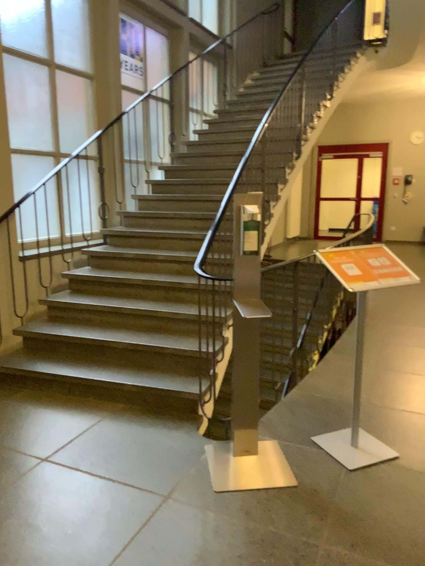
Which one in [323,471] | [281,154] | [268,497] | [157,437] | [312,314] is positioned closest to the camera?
[268,497]

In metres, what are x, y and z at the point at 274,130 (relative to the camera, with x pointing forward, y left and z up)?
(4.67, -0.63, 1.47)

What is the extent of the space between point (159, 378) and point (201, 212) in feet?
6.68

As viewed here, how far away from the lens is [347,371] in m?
3.58

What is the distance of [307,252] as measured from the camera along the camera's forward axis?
340 cm

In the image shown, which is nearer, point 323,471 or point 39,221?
point 323,471

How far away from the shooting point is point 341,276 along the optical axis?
219 centimetres

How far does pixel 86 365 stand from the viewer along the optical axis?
3.25m

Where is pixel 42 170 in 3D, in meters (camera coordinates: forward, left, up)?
(4.03, 1.46, 0.92)

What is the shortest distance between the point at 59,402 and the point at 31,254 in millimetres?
1384

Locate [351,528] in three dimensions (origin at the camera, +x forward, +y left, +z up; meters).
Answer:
(1.91, -0.57, -1.03)

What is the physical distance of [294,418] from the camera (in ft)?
9.25

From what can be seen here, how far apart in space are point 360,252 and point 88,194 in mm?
2805

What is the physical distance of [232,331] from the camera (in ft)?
7.68

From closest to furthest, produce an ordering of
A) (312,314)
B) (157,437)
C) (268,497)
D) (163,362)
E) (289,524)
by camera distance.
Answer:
(289,524) → (268,497) → (157,437) → (163,362) → (312,314)

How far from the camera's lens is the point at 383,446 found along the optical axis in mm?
2496

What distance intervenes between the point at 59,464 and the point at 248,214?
1.55 metres

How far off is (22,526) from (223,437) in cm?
116

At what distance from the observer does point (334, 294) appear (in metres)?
3.81

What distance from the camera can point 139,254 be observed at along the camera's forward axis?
429 cm

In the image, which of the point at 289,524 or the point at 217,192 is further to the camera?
the point at 217,192

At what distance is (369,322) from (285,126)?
214 centimetres

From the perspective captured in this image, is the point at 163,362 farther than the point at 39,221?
No
